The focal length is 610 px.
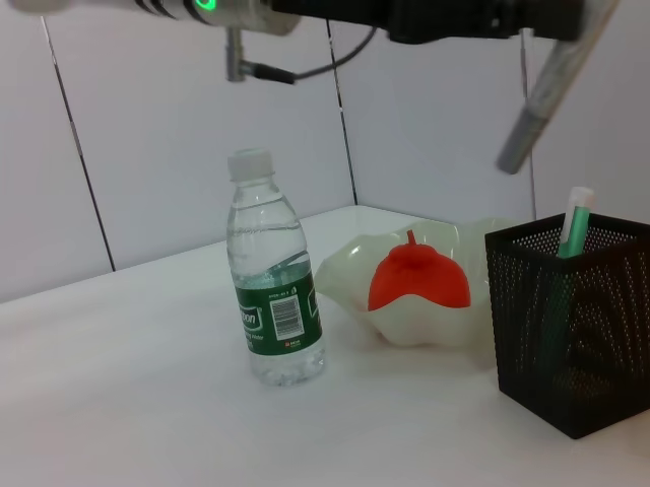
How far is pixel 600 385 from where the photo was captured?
1.147 ft

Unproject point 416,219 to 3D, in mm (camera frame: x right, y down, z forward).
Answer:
(123, -37, 891)

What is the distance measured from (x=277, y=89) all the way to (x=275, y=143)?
8.2cm

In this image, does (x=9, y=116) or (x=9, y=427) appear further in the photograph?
(x=9, y=116)

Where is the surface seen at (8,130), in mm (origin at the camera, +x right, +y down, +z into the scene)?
(-420, -149, 806)

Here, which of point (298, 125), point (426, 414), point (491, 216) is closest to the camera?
point (426, 414)

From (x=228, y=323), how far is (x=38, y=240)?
0.382 m

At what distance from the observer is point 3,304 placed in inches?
31.64

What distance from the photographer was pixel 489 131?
72.5 cm

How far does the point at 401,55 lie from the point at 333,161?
241 millimetres

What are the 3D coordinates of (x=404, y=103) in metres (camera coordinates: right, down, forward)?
(0.101, -0.196, 0.854)

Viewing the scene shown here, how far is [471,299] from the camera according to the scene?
0.560 metres

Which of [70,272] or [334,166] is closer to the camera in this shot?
[70,272]

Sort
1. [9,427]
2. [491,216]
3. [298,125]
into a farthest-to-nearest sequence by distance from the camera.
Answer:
[298,125] > [491,216] > [9,427]

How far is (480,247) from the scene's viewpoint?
0.599m

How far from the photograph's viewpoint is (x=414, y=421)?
0.396m

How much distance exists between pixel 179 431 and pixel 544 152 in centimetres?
46.4

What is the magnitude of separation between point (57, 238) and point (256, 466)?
1.975ft

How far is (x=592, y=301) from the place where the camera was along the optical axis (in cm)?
33.3

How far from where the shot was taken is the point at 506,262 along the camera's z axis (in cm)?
36.6

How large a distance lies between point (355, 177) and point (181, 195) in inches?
11.44

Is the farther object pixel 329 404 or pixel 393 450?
pixel 329 404

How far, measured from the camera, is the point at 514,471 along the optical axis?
13.19 inches
